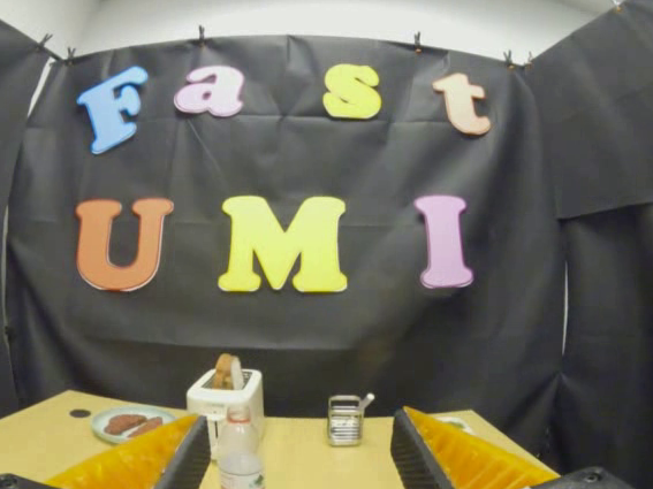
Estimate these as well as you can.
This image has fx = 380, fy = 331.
Query: Tell me the distance from the viewpoint to the bottle seen at column 241, row 468.
Result: 39.4 cm
Query: How far apart are the cup seen at column 344, row 419 and the plate seen at column 99, row 432 in real space, point to point?
Result: 54.5 cm
Query: What's the z-distance of the cup seen at column 344, row 419 from the camera?
Result: 71.8 cm
Query: Compute the depth of the plate seen at column 99, row 432 in camera coordinates.
Result: 61.0 cm
Query: Compute the norm of the vector from the toaster seen at column 226, row 396 to the bottle seen at column 241, row 468.
Result: 23.7 cm
Query: Between pixel column 272, row 22 and the toaster seen at column 226, row 396, which is at greater depth?
Result: Pixel column 272, row 22
Query: Give me the depth of pixel column 52, row 383.
Result: 92.5 cm
Query: From the camera, how far is pixel column 159, row 345?
Result: 96.4 cm
